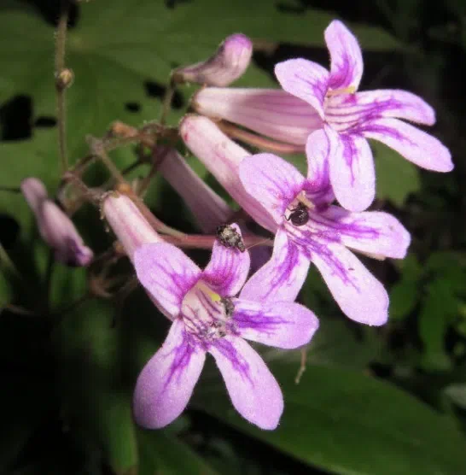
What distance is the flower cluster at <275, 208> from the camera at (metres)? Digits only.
0.113
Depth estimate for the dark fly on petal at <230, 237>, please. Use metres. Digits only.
0.110
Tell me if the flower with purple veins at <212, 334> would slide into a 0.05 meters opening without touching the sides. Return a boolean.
true
